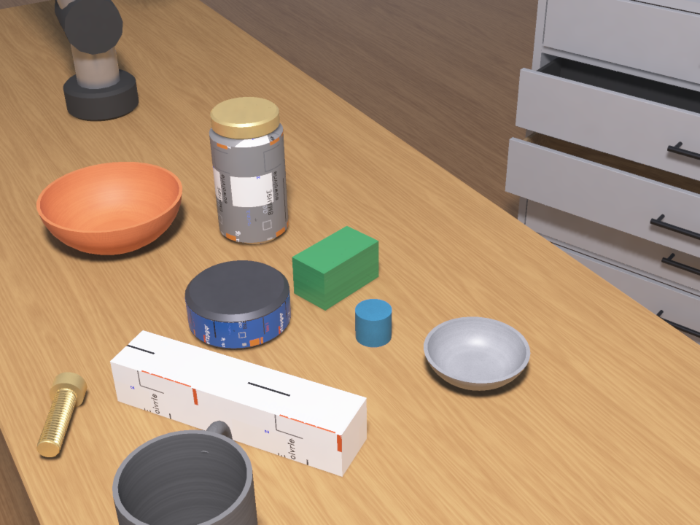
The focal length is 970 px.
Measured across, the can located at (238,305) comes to 82 mm.
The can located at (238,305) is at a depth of 762 mm.
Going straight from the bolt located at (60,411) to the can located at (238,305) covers 157 mm.
